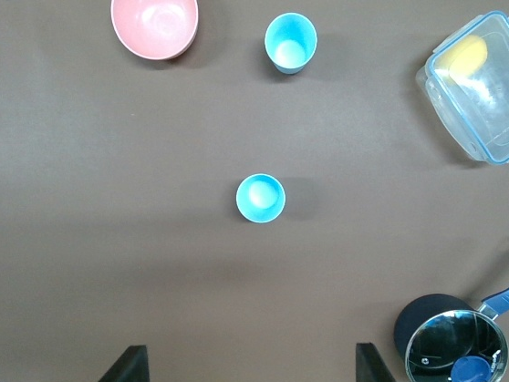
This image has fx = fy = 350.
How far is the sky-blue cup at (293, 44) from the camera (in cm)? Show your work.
Real span ~ 8.4 cm
Edges: (275, 18), (306, 63)
Apparent span = sqrt((306 - 275)**2 + (63 - 18)**2) = 55 px
Distance = focal length * real span / apparent span = 350 * 8.4 / 55 = 53.5 cm
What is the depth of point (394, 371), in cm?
69.0
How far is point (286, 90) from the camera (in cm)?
60.7
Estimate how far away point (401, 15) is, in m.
0.581
